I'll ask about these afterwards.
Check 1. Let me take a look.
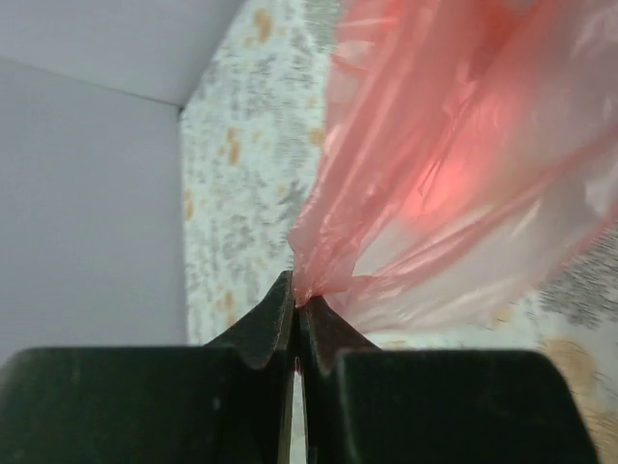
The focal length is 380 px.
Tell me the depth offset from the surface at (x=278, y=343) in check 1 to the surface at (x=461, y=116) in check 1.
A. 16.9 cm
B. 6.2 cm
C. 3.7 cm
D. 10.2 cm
A.
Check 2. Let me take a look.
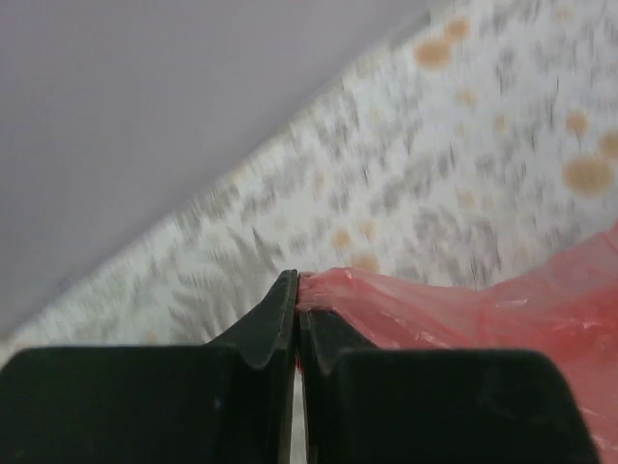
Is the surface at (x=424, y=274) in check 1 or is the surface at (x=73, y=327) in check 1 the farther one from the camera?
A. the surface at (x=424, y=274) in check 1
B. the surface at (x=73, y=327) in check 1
B.
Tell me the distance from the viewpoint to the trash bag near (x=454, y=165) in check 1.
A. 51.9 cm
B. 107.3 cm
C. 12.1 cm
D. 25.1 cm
D.
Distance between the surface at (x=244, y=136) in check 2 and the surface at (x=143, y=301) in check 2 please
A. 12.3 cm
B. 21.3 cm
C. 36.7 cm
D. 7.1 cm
B.
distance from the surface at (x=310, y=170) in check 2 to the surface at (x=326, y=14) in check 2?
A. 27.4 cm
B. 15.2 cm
B.
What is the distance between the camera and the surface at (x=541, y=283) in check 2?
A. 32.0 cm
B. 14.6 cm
A.
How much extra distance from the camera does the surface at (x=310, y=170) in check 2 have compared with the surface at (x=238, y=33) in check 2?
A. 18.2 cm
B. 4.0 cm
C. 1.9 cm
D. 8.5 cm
D.
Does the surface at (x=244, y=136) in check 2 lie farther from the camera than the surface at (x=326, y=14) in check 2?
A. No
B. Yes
B.
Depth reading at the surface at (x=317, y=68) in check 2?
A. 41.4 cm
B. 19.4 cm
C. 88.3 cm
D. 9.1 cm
A.
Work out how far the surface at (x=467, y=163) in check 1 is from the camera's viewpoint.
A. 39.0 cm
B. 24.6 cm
B.
